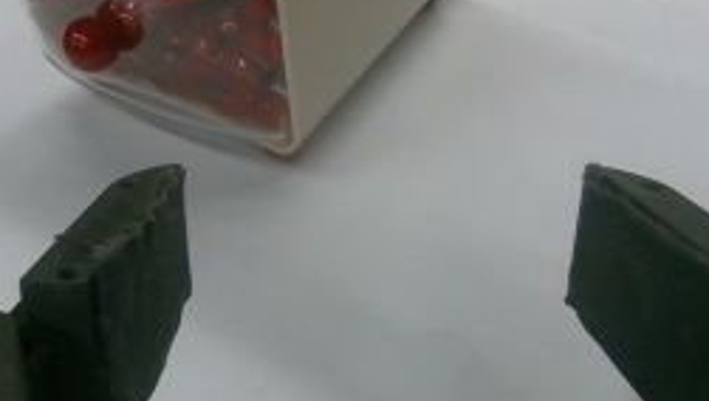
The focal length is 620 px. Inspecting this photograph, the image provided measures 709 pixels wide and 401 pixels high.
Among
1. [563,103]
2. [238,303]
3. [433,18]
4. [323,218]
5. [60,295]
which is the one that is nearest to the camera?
[60,295]

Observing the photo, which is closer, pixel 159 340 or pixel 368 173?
pixel 159 340

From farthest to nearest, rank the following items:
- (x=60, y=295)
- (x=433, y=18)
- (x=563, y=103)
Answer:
(x=433, y=18)
(x=563, y=103)
(x=60, y=295)

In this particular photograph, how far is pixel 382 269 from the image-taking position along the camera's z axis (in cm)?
19.5

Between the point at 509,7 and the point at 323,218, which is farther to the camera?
the point at 509,7

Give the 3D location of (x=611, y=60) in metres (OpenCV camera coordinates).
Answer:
(0.111, -0.061, 0.267)

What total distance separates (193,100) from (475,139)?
0.345ft

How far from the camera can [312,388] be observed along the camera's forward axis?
16.9 cm

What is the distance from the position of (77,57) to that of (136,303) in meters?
0.14

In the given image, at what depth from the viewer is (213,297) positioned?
0.619 ft

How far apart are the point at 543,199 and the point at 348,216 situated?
0.220ft

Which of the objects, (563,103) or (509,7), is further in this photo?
(509,7)

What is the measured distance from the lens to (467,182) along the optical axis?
22.0 centimetres

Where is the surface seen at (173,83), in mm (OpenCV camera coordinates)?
(-61, -40, 202)

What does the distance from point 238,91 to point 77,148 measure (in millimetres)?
86

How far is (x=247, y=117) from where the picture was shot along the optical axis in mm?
199

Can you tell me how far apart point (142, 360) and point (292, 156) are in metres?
0.16

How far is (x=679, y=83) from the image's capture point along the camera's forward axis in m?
0.26

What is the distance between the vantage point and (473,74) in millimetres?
262

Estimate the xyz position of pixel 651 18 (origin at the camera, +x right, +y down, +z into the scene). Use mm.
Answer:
(139, -86, 289)

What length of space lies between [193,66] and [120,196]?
11.9 cm

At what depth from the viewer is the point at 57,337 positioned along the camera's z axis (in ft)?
0.22

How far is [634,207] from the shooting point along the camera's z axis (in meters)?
0.09
